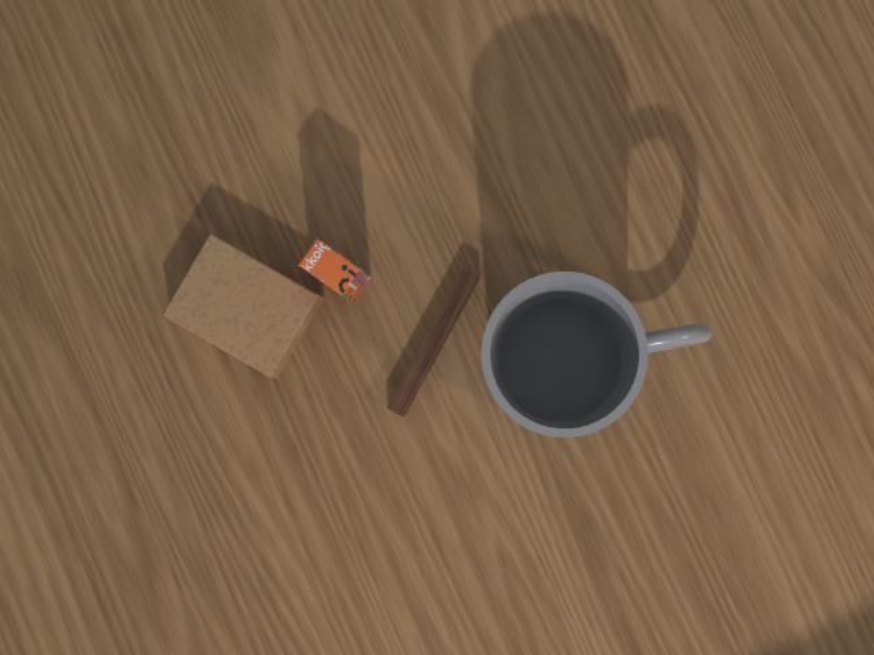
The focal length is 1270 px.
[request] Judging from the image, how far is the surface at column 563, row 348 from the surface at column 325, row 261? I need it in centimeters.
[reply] 15
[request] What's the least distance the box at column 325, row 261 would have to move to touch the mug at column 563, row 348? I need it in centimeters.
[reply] 8
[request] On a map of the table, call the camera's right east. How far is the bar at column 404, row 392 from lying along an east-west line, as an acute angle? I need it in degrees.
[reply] 61
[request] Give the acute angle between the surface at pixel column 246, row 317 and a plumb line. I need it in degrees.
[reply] 90
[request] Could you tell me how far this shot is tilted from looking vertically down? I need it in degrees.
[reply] 5
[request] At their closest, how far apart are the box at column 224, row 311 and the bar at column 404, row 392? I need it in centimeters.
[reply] 7
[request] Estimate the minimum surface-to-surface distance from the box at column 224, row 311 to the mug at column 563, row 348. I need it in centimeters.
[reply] 11
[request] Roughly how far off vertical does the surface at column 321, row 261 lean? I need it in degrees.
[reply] 90
